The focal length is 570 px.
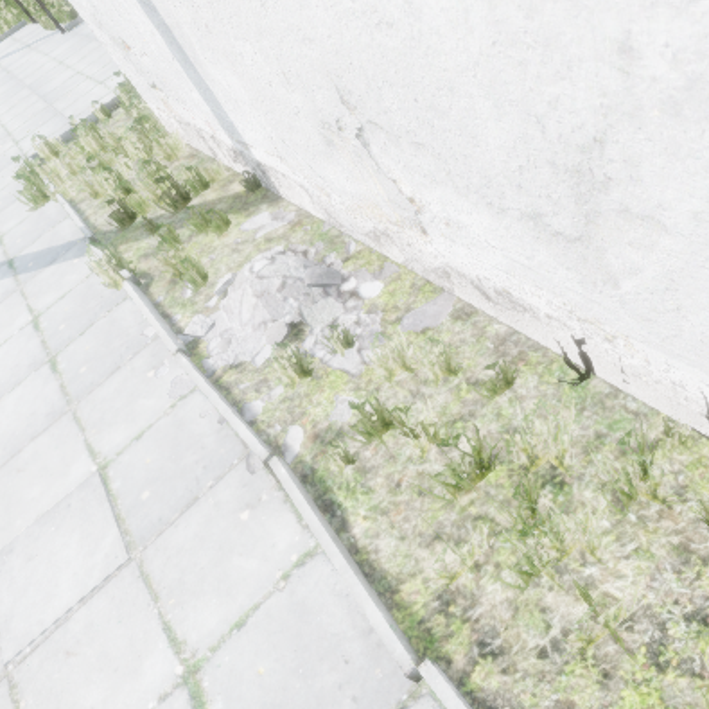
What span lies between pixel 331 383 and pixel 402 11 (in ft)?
8.02

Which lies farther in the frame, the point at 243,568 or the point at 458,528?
the point at 243,568

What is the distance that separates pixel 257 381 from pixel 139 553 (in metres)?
1.43

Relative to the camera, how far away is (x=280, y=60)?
145 inches

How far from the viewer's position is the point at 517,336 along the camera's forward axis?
366 centimetres

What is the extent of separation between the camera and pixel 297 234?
5626mm

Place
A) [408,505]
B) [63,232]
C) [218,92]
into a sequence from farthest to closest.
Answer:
[63,232] > [218,92] > [408,505]

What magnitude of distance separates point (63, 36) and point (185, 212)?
1421 centimetres

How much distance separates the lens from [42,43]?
18.2 metres

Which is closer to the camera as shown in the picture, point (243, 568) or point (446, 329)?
point (243, 568)

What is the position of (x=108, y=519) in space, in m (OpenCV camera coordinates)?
(-1.72, 1.18, 4.28)

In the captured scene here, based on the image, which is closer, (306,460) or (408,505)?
(408,505)

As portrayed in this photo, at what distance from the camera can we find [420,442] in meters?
3.32

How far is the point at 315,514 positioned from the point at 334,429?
681 mm

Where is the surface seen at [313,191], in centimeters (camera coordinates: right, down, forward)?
(-33, -142, 515)

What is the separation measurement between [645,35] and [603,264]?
1050 millimetres

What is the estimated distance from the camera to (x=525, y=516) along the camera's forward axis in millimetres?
2712

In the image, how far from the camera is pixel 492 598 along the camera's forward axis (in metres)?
2.73

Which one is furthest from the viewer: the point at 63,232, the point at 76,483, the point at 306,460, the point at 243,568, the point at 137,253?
the point at 63,232

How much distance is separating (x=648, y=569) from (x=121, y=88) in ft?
36.5

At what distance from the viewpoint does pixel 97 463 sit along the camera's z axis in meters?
4.78

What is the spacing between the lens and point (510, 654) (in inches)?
99.9

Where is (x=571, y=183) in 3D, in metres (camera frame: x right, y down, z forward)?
(0.87, -0.67, 2.21)
